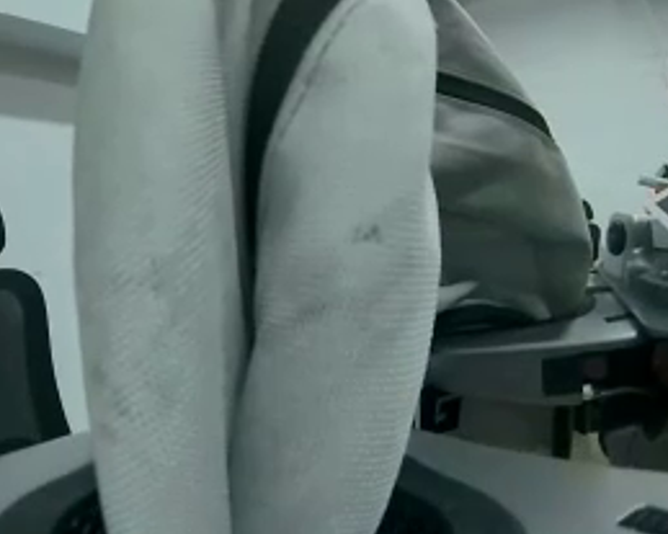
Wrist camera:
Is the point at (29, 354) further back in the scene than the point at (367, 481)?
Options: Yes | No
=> Yes
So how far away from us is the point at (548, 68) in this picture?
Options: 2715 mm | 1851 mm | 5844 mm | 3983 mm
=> 2715 mm
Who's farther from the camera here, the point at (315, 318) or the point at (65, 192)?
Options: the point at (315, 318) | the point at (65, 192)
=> the point at (65, 192)
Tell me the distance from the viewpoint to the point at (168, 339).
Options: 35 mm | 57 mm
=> 57 mm
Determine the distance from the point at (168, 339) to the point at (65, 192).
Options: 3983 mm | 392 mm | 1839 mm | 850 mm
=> 850 mm
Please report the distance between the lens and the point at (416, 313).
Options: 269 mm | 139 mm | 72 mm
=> 72 mm
